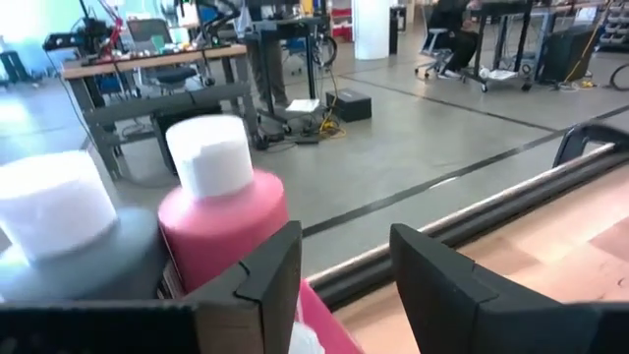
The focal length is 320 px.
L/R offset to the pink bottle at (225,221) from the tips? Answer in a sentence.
Relative to the jaws, the side-to-side position of the pink bottle at (225,221) is 4.2 centimetres left.
